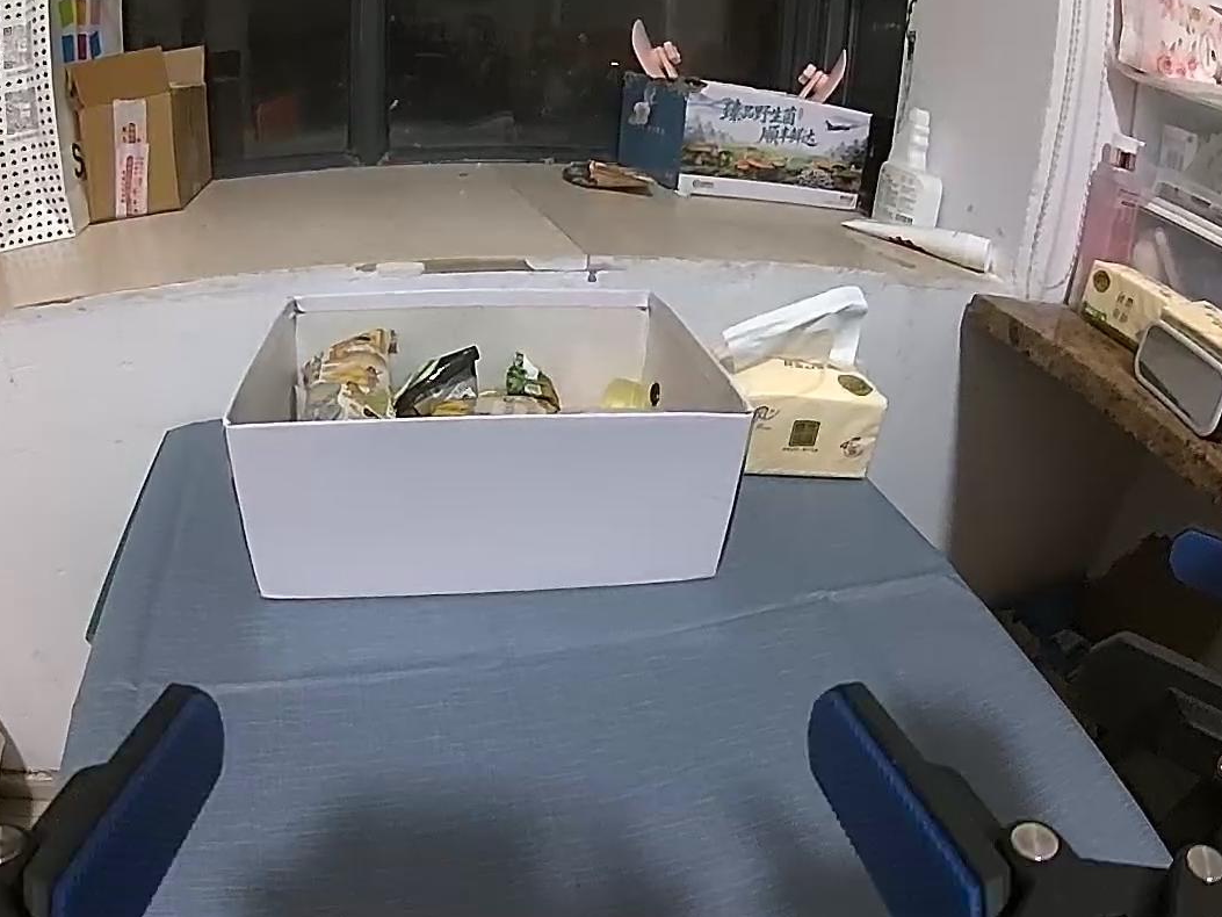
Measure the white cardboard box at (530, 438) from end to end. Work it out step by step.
True size ≈ 27.8 cm
Endpoints: (229, 447), (747, 433)
Size in pixels = √((747 − 229)² + (447 − 433)²) = 518 px
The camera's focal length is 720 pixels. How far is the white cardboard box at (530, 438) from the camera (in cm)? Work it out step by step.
Depth = focal length × true size ÷ size in pixels = 720 × 27.8 ÷ 518 = 38.6 cm
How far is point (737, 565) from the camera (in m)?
0.45
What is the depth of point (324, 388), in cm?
43.7
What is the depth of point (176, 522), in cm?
46.4
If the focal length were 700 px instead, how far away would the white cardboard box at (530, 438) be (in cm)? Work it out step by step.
Depth = focal length × true size ÷ size in pixels = 700 × 27.8 ÷ 518 = 37.6 cm
